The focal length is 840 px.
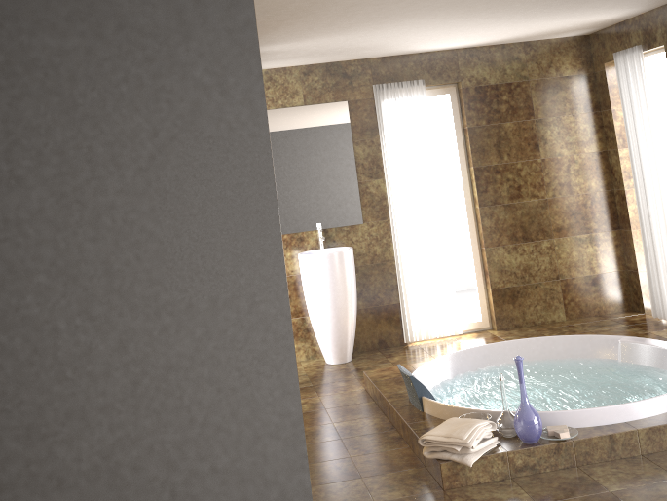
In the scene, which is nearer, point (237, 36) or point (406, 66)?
point (237, 36)

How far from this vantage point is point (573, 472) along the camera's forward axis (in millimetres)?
4336

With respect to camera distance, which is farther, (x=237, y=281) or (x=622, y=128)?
(x=622, y=128)

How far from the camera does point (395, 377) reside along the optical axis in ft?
19.6

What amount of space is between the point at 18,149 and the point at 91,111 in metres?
0.32

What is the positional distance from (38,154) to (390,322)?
462 cm

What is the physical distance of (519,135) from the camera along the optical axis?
7566 mm

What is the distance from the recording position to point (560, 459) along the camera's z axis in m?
4.38

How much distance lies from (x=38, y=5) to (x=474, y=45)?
4839mm

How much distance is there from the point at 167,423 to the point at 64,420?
394 millimetres

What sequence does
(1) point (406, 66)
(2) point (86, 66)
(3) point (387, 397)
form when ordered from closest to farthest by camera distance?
(2) point (86, 66) < (3) point (387, 397) < (1) point (406, 66)

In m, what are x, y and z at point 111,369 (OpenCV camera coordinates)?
(-0.87, 0.45, 3.42)

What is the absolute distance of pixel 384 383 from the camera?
5.87 metres

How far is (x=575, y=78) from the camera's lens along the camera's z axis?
7.61 metres

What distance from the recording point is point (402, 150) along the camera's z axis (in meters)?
7.38

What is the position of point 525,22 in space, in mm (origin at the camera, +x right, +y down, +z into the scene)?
(1493, -1743, 6361)

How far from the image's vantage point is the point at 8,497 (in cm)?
340

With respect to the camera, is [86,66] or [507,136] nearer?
[86,66]

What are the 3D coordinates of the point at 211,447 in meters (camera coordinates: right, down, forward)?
(-0.48, 0.75, 3.50)

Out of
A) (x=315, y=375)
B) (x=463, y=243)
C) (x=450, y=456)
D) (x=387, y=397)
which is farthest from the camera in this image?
(x=463, y=243)

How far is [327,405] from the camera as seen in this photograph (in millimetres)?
5974

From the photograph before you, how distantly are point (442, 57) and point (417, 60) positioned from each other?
9.2 inches

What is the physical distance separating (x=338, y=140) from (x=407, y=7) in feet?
7.74
